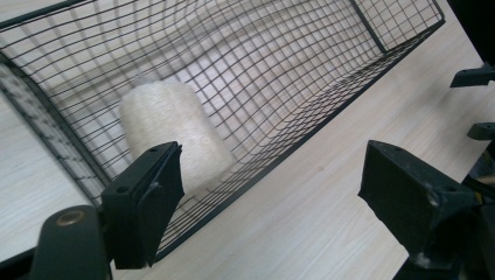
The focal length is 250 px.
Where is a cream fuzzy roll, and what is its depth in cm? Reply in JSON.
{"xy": [164, 117], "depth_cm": 16.3}
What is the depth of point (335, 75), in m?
0.30
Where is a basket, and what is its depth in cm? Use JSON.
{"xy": [277, 61], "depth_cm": 27.7}
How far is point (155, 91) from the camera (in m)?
0.17
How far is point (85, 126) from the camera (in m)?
0.20
